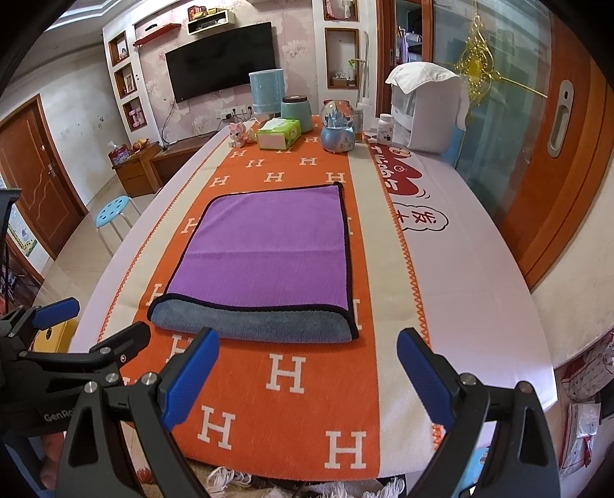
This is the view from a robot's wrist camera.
In camera coordinates, pixel 347,378 has a depth of 24.7 cm.
Measured from the camera, the farther of pixel 498,234 and pixel 128,147 is pixel 128,147.
Measured from the camera, pixel 256,104 is 74.3 cm away.
